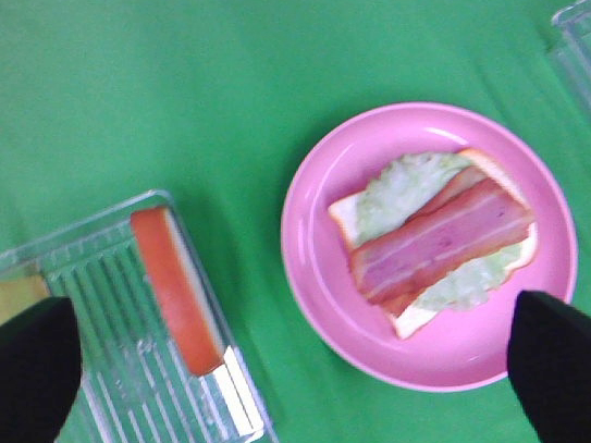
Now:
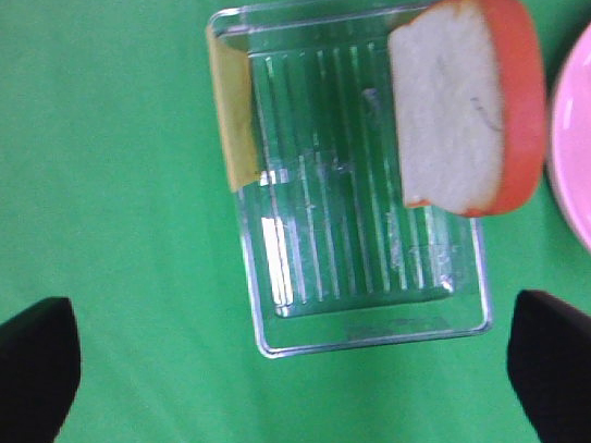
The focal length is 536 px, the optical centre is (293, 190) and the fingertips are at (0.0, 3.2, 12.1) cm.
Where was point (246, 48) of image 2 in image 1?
[39, 271]
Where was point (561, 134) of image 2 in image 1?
[300, 270]
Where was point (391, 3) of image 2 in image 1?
[127, 215]
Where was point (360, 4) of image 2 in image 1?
[106, 221]
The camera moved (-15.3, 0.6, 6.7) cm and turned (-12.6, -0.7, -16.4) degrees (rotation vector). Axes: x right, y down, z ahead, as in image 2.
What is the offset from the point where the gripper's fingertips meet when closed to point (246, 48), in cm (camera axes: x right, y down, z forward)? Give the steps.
In image 1: (39, 271)
Lens distortion: small
Corrected for the turn = (39, 271) rotated by (12.6, 0.7, 16.4) degrees = (50, 80)
Shift in x = 50 - 246 = -196 px
Pixels from centre = 50 - 293 = -243 px
Depth = (focal length × move right - pixels from centre × move ahead) / shift = (536 × (-15.3) - (-243) × 6.7) / (-196) = (-8200.8 - (-1628.1)) / (-196) = -6572.7 / (-196) = 33.5 cm
Right of the camera = (x - centre x) × depth / focal length = (246 - 293) × 33.5 / 536 = -2.9 cm
Down from the camera = (y - centre y) × depth / focal length = (48 - 190) × 33.5 / 536 = -8.9 cm
From the fingertips = (right, down, depth) - fingertips = (-2.9, -8.9, 33.5) - (0.0, 3.2, 12.1) = (-2.9, -12.1, 21.4) cm
Is that point where the fingertips would close? no
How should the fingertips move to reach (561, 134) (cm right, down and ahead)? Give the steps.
In image 1: (300, 270)
Lens distortion: small
Corrected for the turn = (300, 270) rotated by (12.6, 0.7, 16.4) degrees = (300, 153)
Shift in x = 300 - 561 = -261 px
Pixels from centre = 300 - 293 = 7 px
Depth = (focal length × move right - pixels from centre × move ahead) / shift = (536 × (-15.3) - 7 × 6.7) / (-261) = (-8200.8 - 46.9) / (-261) = -8247.7 / (-261) = 31.6 cm
Right of the camera ≈ 15.6 cm
Down from the camera ≈ -3.3 cm
From the fingertips = (right, down, depth) - fingertips = (15.6, -3.3, 31.6) - (0.0, 3.2, 12.1) = (15.6, -6.5, 19.5) cm
Is that point where the fingertips would close? no
